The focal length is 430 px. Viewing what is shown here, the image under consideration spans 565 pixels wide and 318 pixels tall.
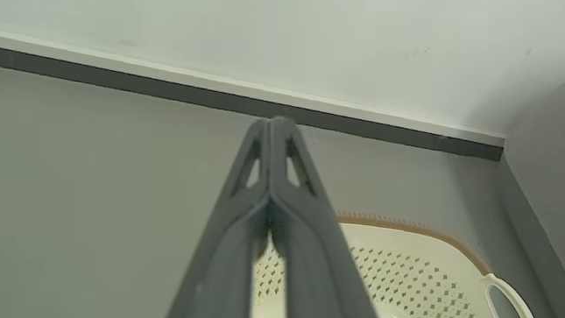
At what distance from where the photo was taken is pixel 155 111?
2.366 ft

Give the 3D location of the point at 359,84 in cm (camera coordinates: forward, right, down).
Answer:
(76.3, 13.9, -13.6)

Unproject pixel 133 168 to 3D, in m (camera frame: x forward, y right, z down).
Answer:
(0.632, -0.224, 0.014)

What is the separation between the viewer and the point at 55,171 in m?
0.587

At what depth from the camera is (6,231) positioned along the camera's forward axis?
51.2 cm

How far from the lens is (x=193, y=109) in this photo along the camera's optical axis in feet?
2.467

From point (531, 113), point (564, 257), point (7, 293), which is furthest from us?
point (531, 113)

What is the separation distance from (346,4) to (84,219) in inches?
19.50

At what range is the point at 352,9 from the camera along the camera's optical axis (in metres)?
0.661

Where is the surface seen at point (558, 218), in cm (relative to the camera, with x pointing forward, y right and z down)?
(63.2, 40.0, 8.6)

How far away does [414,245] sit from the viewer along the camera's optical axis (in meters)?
0.541

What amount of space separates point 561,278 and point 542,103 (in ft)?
0.904

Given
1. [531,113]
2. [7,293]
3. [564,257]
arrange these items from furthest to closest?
[531,113] > [564,257] > [7,293]

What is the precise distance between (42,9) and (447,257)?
677mm

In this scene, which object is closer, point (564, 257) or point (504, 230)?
point (564, 257)

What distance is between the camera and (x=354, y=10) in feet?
2.171

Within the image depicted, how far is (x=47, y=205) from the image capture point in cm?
55.1

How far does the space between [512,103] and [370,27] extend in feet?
1.116

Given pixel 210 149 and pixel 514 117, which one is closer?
pixel 210 149

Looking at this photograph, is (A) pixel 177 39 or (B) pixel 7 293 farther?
(A) pixel 177 39

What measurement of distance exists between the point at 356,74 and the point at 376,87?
0.050m

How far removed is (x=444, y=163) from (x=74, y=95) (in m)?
0.701

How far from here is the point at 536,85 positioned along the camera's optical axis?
2.598ft
